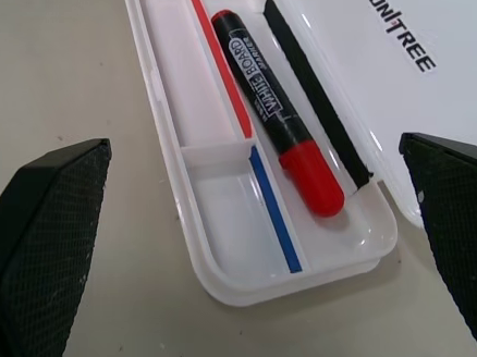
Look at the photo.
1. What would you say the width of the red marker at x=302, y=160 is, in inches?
0.6 inches.
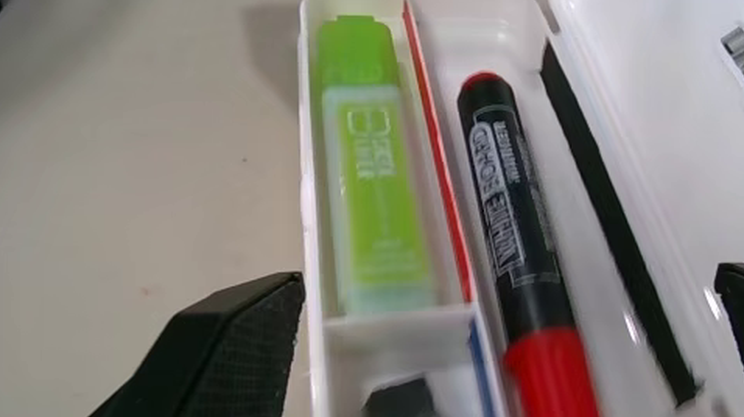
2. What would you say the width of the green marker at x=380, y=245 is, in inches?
0.9 inches.
